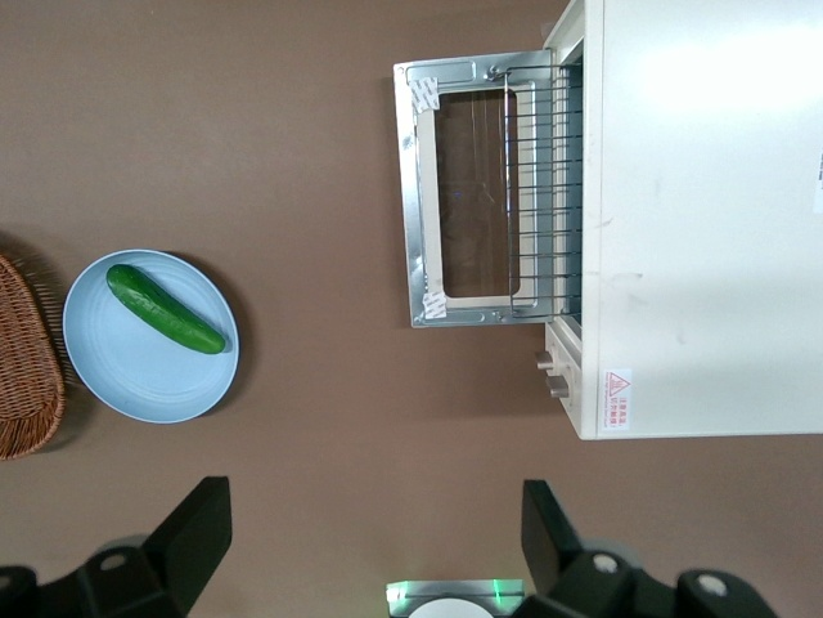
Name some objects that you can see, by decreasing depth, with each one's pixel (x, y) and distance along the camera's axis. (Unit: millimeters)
1. brown wicker basket: [32, 393], 653 mm
2. light blue plate: [136, 371], 645 mm
3. green cucumber: [133, 287], 588 mm
4. white toaster oven: [643, 186], 370 mm

